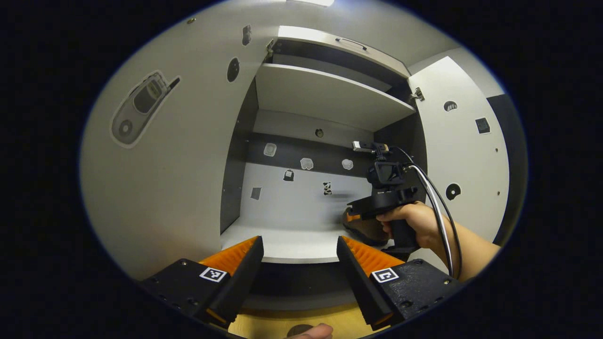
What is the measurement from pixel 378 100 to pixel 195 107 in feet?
1.441

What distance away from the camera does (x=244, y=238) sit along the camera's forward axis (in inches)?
11.24

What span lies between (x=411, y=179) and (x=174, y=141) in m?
0.504

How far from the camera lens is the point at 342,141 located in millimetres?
544

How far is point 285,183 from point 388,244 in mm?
375

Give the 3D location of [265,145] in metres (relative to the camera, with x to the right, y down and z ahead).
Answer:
(-0.118, -0.103, 0.488)

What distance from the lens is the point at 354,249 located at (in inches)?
4.56

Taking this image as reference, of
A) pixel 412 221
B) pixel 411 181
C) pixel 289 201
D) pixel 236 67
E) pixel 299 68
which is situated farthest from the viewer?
pixel 289 201

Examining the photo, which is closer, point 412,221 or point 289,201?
point 412,221

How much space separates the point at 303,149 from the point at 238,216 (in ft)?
1.121

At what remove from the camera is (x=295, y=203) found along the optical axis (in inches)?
19.91

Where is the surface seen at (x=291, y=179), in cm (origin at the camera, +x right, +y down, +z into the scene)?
(-2.9, 2.4, 50.4)

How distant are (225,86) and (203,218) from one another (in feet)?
0.595

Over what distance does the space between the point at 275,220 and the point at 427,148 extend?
0.541 metres

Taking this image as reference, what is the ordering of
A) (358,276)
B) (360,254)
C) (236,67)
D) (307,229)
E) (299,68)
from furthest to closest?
1. (307,229)
2. (299,68)
3. (236,67)
4. (360,254)
5. (358,276)

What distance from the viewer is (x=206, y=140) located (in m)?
0.133

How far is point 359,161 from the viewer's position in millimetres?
551

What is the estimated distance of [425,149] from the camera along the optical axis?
30.5 cm

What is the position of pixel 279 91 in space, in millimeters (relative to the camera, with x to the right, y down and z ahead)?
(-62, -267, 375)

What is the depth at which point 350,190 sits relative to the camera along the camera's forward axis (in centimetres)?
54.0

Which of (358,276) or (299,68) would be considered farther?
(299,68)

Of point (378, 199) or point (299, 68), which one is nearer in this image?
point (378, 199)

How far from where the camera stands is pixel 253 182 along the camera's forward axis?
482 mm
